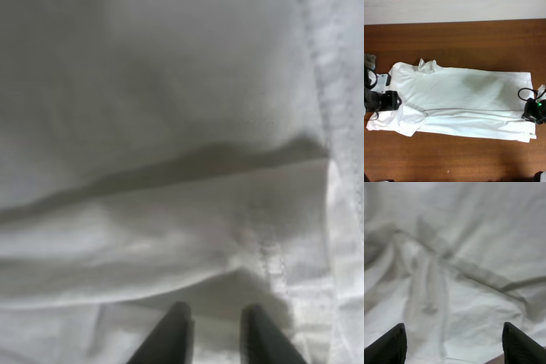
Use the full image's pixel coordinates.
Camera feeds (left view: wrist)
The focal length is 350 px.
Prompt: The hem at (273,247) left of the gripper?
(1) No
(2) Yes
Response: 1

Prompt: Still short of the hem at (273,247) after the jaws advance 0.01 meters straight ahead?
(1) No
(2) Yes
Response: 2

